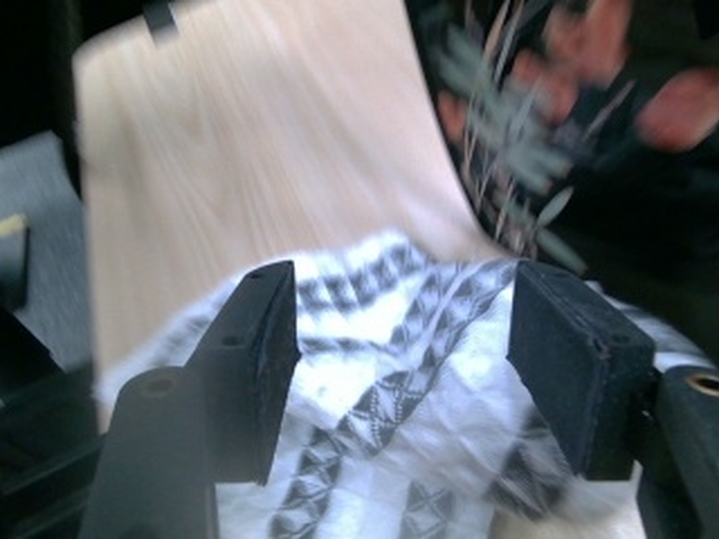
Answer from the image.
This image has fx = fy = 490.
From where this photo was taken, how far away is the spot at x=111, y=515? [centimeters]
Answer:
~4.9 centimeters
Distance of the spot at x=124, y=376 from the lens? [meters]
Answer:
~0.203 meters
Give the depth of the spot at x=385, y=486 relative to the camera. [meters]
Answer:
~0.149 meters
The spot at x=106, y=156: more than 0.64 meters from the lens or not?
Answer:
no
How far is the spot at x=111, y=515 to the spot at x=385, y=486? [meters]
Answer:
~0.113 meters
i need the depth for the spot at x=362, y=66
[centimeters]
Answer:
~28.6 centimeters
